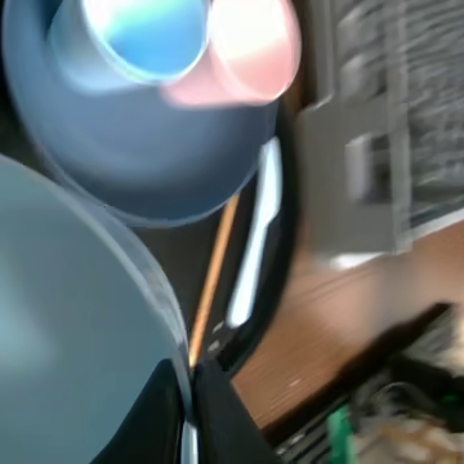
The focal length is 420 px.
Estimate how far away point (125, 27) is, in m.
0.255
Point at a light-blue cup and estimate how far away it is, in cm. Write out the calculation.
Pixel: (129, 44)
Opposite edges: (49, 47), (205, 47)
Apparent size = 205 − 49 = 156 px
Actual size ≈ 9.2 cm
Distance = focal length × actual size / apparent size = 420 × 9.2 / 156 = 24.8 cm
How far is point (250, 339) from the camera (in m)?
0.392
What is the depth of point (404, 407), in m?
0.516
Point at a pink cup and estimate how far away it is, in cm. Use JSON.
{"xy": [244, 72], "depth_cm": 26.2}
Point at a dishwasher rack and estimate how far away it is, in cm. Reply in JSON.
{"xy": [433, 124], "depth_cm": 55.3}
